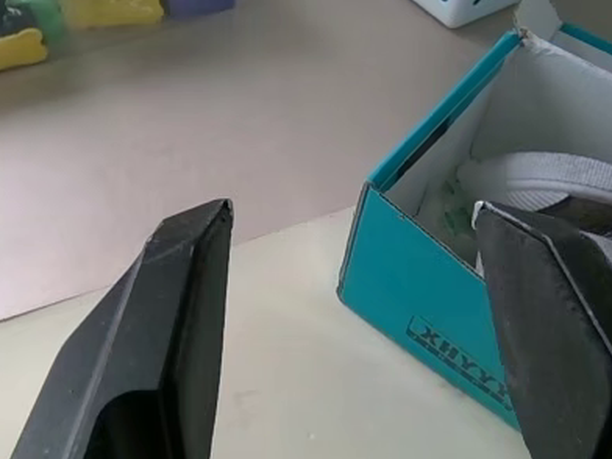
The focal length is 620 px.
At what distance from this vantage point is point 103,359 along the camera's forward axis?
6.5cm

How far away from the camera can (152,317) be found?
0.068m

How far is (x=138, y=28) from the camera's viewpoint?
415 mm

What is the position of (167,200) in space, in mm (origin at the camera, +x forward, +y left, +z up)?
(337, 76, 16)

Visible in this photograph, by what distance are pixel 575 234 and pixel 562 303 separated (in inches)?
0.52

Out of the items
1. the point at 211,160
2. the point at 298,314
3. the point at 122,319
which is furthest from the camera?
the point at 211,160

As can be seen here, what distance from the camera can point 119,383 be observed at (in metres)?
0.063

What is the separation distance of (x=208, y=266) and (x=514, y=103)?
0.267 metres

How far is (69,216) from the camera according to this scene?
328 millimetres

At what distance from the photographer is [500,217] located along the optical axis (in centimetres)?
9.5

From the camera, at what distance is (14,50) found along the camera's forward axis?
1.227ft

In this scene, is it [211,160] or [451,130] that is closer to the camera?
[451,130]

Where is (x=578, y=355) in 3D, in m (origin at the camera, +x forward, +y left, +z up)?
(0.069, -0.030, -0.014)

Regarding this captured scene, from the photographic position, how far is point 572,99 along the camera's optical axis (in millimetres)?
293

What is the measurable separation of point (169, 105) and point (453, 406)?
0.244m

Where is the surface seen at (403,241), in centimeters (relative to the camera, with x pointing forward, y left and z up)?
(22.8, -3.6, -0.4)

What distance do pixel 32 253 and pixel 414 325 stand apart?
19.3 centimetres

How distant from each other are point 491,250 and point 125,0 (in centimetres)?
36.6

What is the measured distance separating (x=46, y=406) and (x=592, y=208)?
10.02 inches

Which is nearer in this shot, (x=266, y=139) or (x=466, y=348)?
(x=466, y=348)

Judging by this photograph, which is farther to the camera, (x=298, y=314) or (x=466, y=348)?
(x=298, y=314)

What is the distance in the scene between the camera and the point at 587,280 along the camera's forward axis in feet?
0.238

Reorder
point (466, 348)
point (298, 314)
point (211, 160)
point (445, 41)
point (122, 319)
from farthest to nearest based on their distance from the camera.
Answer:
point (445, 41) > point (211, 160) > point (298, 314) > point (466, 348) > point (122, 319)
